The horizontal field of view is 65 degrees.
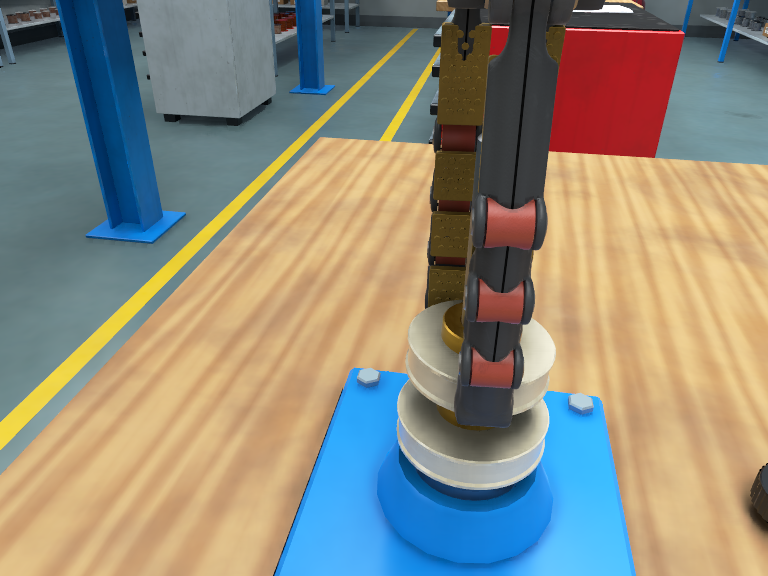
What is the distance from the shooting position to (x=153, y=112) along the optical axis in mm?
4248

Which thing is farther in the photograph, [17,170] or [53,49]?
[53,49]

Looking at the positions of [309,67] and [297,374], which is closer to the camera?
[297,374]

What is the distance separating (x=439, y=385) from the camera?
0.23m

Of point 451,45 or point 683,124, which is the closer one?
point 451,45

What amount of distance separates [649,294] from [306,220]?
0.32 m

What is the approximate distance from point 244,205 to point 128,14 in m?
7.37

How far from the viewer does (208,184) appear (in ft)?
9.98

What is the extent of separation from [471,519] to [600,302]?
0.27 metres

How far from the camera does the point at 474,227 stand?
0.556 ft

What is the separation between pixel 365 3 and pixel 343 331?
8.71m

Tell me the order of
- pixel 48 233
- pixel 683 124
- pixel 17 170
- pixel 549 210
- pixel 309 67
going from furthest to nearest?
pixel 309 67, pixel 683 124, pixel 17 170, pixel 48 233, pixel 549 210

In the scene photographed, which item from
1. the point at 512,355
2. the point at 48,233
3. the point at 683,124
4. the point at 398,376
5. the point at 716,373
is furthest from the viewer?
the point at 683,124

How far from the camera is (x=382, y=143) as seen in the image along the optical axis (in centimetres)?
81.9

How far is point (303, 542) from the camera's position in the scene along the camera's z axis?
0.869ft

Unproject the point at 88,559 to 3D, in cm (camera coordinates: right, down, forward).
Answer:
(-13.3, 12.2, 27.2)

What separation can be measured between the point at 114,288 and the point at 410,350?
213.5 centimetres

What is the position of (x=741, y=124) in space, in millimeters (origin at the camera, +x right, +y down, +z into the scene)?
(2435, -1114, 4119)

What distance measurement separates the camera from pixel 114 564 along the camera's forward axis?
0.27m

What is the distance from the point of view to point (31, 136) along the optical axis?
3.73m

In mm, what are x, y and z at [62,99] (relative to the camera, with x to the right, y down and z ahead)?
(-2420, -1419, 4551)

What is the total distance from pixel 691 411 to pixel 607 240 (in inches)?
9.28

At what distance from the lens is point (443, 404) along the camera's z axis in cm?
23.2
